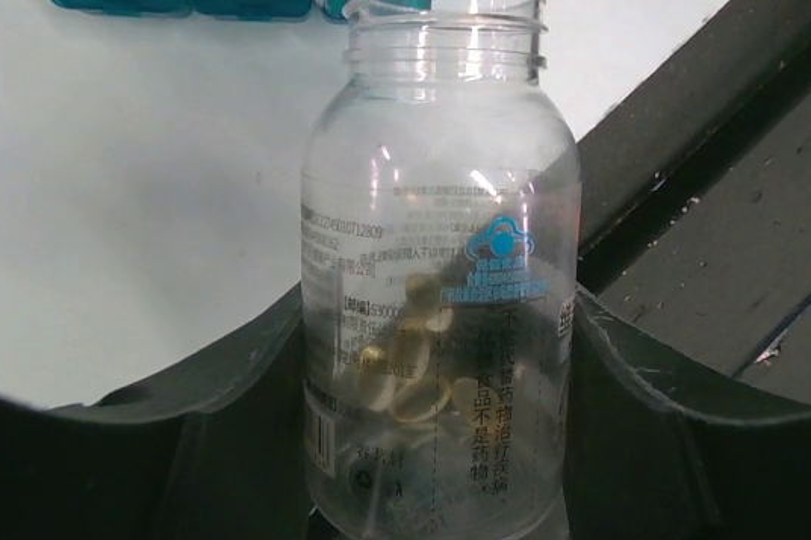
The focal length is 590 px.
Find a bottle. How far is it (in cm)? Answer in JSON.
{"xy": [439, 174], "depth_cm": 8.9}
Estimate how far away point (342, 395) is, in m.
0.096
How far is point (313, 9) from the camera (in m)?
0.161
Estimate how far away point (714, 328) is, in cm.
20.4
